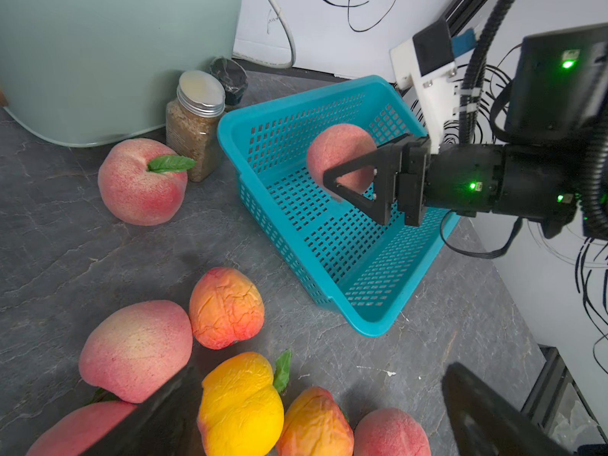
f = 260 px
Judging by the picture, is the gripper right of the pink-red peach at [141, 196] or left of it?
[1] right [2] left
1
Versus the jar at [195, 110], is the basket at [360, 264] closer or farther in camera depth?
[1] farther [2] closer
1
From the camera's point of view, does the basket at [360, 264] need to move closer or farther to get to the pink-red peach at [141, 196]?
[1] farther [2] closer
2
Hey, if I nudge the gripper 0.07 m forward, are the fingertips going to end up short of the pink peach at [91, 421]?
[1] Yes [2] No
2
